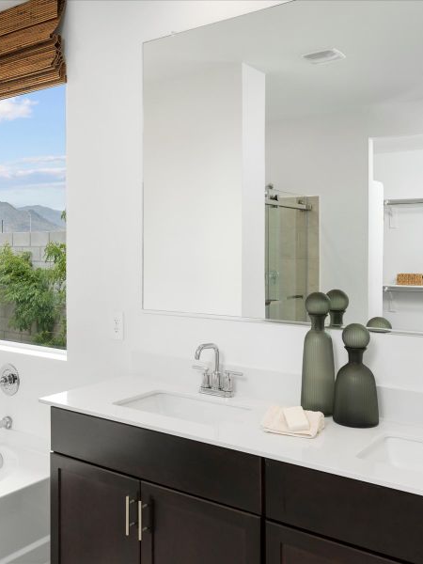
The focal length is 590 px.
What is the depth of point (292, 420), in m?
1.64
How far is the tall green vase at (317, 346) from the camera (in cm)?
181.2
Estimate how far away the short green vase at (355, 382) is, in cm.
169.4
